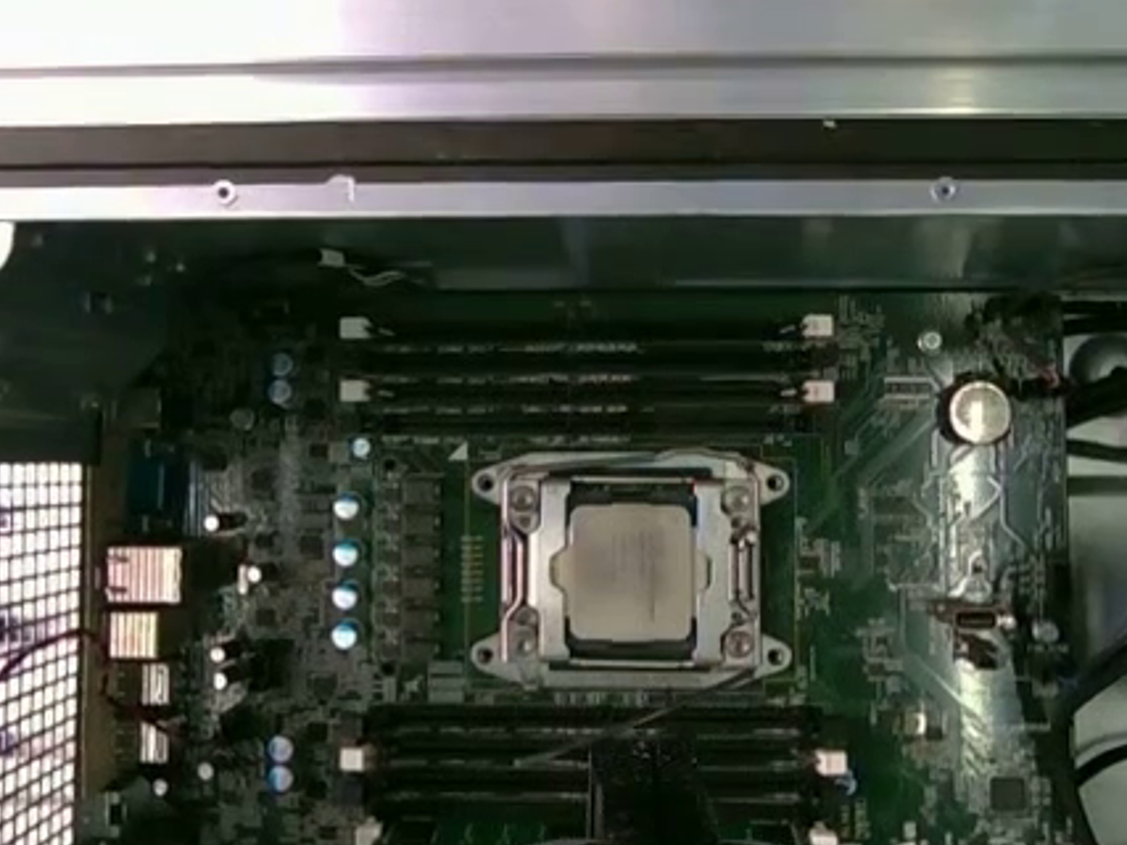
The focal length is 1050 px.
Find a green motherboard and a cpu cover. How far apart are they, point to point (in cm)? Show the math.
Green motherboard: at (275, 743), depth: about 33.1 cm
Cpu cover: at (634, 473), depth: about 33.8 cm
Difference in the image plane: about 14.2 cm
Depth difference = 33.8 - 33.1 = 0.7 cm
Distance = sqrt(difference in the image plane^2 + depth difference^2) = sqrt(14.2^2 + 0.7^2) = 14.2 cm
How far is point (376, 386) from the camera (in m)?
0.34
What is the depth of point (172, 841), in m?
0.33
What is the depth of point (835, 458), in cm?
34.2
